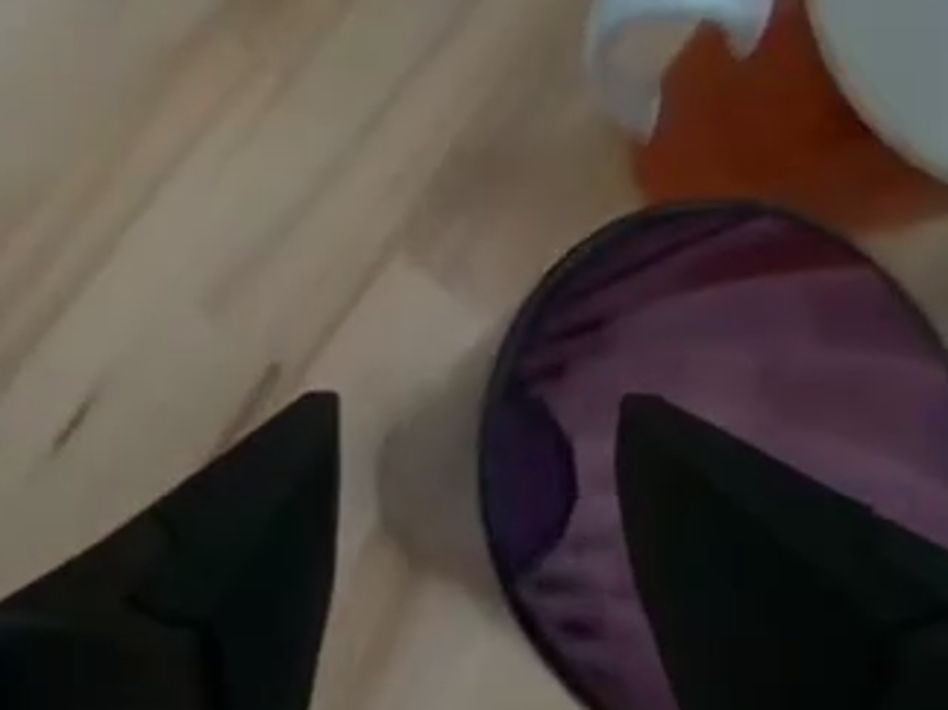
hand left of the orange mug? Answer: yes
what vertical direction in the picture gets the gripper away from the orange mug, down or up? Answer: down
After the gripper moves 20 centimetres in its pointing direction, are the fingertips short of the point level with the orange mug? Answer: no
